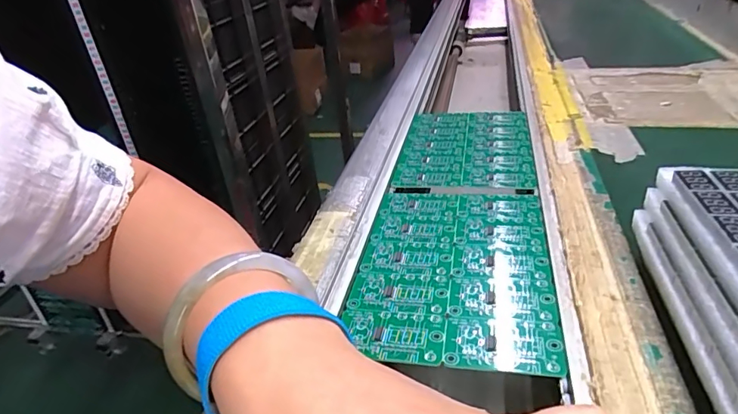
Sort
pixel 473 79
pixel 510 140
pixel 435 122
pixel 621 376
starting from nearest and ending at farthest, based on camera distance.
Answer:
pixel 621 376 → pixel 510 140 → pixel 435 122 → pixel 473 79

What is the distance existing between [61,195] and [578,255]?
11.58 inches

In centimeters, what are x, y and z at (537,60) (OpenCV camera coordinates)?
(25.5, -22.3, 73.0)

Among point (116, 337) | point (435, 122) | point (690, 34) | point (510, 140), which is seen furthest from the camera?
point (116, 337)

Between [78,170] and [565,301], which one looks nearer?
[78,170]

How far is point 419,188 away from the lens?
431 millimetres

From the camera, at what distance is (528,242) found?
33.7 cm

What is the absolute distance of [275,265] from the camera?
218 mm

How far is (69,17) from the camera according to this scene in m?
0.729

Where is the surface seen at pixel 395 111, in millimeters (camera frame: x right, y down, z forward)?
(33, -117, 587)

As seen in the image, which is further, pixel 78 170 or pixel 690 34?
pixel 690 34

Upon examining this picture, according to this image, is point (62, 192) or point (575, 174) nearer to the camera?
point (62, 192)

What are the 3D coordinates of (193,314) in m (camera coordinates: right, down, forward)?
(-0.073, 0.045, 0.200)

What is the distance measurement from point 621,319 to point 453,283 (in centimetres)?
9.7

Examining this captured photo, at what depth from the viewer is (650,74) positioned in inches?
23.94

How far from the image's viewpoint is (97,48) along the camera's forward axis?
738 mm

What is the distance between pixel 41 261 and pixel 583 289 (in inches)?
11.52

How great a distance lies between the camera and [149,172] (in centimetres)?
30.7

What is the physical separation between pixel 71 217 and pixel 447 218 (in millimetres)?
251

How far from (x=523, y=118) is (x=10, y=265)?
0.478m

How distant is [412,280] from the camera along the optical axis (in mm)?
316

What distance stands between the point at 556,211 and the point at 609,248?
0.202ft

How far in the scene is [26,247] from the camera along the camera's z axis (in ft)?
0.744
